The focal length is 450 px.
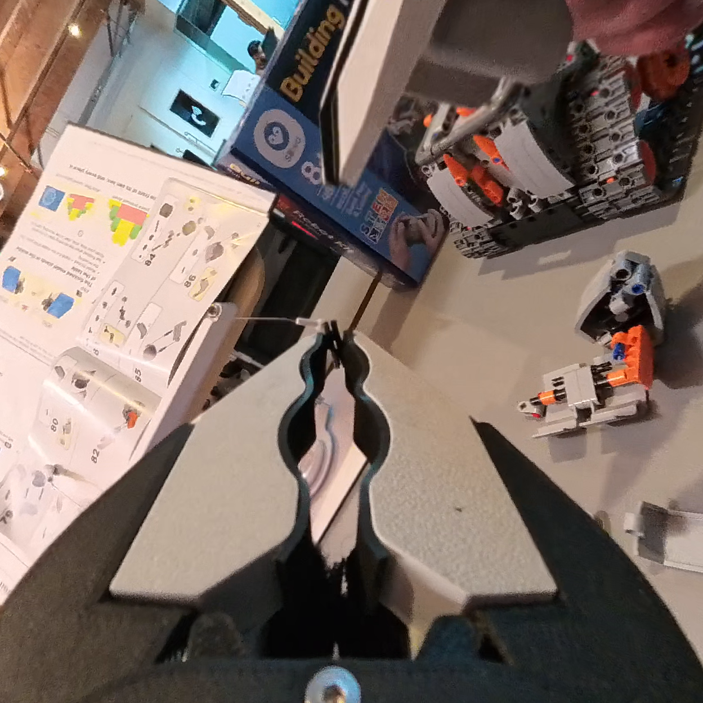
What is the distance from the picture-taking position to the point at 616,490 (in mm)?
226

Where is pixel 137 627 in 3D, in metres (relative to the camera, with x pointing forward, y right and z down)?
(0.056, -0.028, 0.036)

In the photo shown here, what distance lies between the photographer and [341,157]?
143 mm

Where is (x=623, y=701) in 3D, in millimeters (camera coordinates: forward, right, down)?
(51, 31, 41)

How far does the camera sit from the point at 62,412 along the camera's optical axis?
398 millimetres

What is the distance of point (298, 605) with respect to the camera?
1.036 feet

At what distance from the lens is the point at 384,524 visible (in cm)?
7.1

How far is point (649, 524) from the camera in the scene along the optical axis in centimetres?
19.5

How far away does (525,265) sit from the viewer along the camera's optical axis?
36.5 centimetres

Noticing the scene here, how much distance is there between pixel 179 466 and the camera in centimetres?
8.2

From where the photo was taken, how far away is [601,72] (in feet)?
0.88
